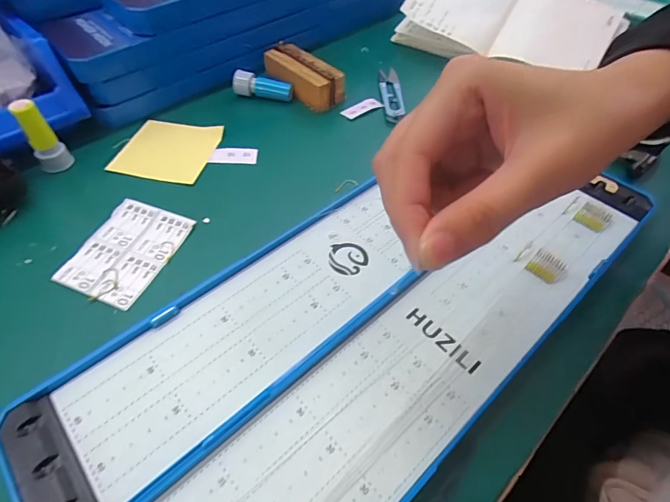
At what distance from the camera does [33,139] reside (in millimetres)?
333

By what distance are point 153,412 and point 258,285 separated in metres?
0.099

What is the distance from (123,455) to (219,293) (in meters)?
0.106

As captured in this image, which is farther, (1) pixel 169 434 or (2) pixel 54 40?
(2) pixel 54 40

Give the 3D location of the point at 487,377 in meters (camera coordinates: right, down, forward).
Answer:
(0.091, 0.076, 0.242)

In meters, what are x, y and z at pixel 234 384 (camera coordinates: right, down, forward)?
(-0.060, 0.079, 0.237)

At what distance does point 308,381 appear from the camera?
9.42 inches

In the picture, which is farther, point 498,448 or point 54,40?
point 54,40

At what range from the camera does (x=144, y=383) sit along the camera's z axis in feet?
0.775

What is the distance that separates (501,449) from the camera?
0.734 feet

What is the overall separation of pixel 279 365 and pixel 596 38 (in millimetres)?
501

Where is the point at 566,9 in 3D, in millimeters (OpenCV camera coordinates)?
(275, -287, 479)

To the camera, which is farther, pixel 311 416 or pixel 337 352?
pixel 337 352

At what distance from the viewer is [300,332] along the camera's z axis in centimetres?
25.9

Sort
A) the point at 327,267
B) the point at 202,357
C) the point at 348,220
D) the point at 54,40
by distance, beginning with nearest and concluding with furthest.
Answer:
the point at 202,357
the point at 327,267
the point at 348,220
the point at 54,40

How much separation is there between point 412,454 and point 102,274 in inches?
9.44

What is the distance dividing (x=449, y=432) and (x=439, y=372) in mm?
34

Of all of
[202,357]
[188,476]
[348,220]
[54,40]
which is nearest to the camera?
[188,476]

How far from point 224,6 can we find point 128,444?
397 mm

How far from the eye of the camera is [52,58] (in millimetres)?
348

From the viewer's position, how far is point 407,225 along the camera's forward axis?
0.146 m

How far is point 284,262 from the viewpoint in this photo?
0.292 metres

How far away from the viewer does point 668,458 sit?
0.299 metres
